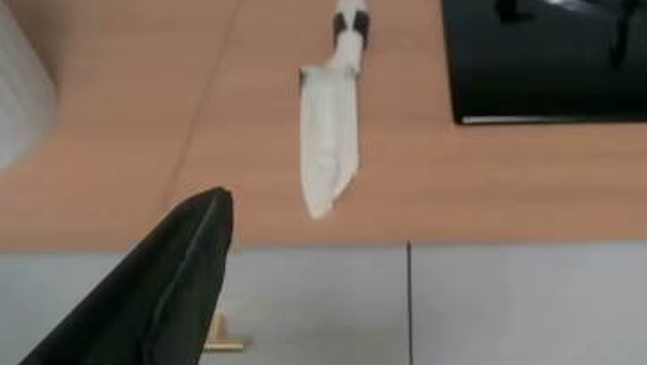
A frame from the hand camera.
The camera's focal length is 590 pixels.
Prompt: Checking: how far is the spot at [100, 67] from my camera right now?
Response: In camera coordinates, the spot at [100, 67] has a depth of 52.3 centimeters.

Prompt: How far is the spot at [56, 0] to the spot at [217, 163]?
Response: The distance of the spot at [56, 0] from the spot at [217, 163] is about 29.2 centimeters.

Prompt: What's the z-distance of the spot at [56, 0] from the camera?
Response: The spot at [56, 0] sits 60.3 centimeters from the camera.

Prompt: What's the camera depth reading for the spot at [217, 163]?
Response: The depth at the spot at [217, 163] is 43.0 centimeters.

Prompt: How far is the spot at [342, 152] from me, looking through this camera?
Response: The spot at [342, 152] sits 41.7 centimeters from the camera.

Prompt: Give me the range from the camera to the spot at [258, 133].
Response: The estimated depth of the spot at [258, 133] from the camera is 45.0 centimeters.

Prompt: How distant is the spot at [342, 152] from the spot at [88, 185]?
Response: From the spot at [88, 185] to the spot at [342, 152] it is 17.5 centimeters.

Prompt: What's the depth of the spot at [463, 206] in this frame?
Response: The camera is separated from the spot at [463, 206] by 39.0 centimeters.

